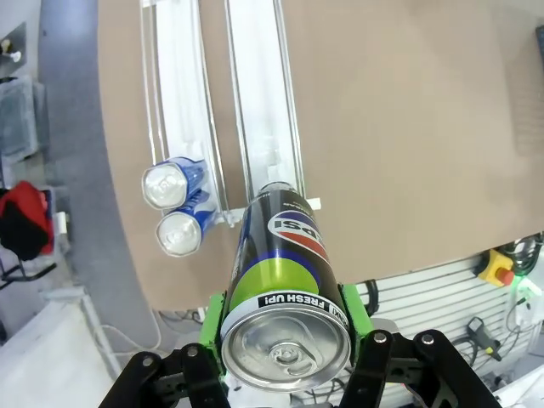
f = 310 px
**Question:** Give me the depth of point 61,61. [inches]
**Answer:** 45.8 in

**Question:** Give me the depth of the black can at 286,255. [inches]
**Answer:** 5.7 in

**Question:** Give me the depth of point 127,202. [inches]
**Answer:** 17.8 in

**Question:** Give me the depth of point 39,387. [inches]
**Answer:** 37.0 in

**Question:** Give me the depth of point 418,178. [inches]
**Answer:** 18.4 in

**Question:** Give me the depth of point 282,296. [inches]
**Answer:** 4.7 in

